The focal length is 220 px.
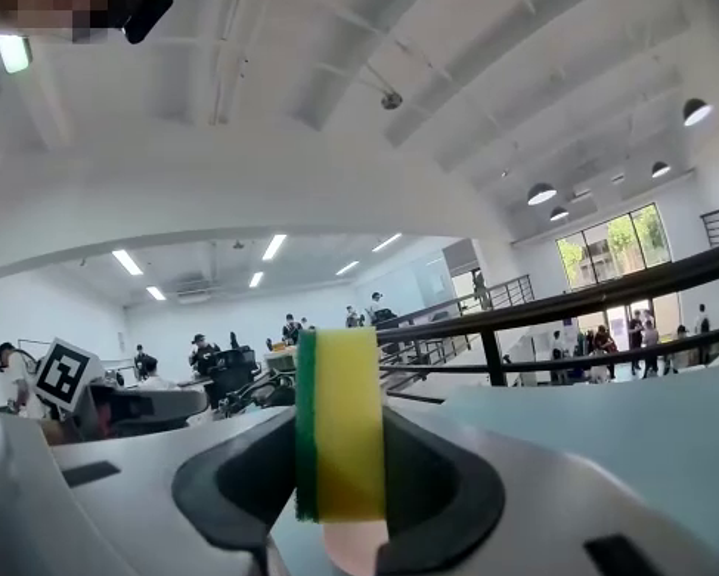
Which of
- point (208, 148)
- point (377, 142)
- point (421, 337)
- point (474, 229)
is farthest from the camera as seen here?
point (474, 229)

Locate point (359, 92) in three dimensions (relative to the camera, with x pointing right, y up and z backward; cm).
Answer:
(4.5, 250.1, -235.2)

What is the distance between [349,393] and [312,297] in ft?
21.73

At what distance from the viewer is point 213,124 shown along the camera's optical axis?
72.80 inches

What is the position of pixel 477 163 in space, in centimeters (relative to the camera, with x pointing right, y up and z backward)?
(249.1, 260.7, -411.4)

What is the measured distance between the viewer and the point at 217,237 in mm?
1853

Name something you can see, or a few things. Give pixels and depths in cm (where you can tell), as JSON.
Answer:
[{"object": "plate", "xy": [352, 550]}, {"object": "scrubber", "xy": [337, 426], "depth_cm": 8.5}]

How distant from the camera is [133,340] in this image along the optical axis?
156.48 inches

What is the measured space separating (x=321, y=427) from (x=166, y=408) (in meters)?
0.21

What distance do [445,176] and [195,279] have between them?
6650mm

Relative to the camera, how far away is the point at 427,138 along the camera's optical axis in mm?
3455

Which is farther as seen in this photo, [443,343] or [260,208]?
[443,343]

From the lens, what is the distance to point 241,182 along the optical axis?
1938 millimetres

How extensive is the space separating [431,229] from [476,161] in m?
2.10

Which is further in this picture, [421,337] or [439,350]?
[439,350]

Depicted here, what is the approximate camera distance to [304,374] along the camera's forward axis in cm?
9.2

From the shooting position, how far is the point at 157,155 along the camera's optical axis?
149.5 cm

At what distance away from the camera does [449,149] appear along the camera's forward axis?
3.83 meters
